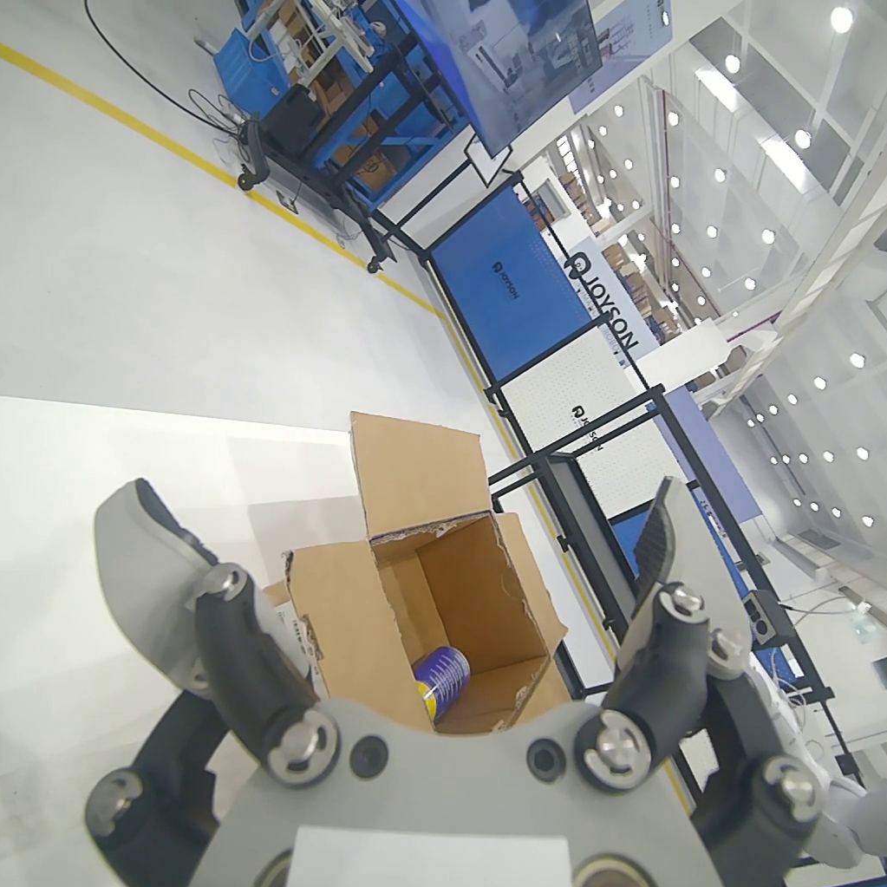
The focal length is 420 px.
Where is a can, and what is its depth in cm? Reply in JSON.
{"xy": [443, 672], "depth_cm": 52.4}
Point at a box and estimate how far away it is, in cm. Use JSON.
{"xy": [443, 570], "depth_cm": 67.4}
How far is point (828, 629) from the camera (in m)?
4.469
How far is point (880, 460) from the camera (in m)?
4.485
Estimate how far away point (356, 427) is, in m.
0.390
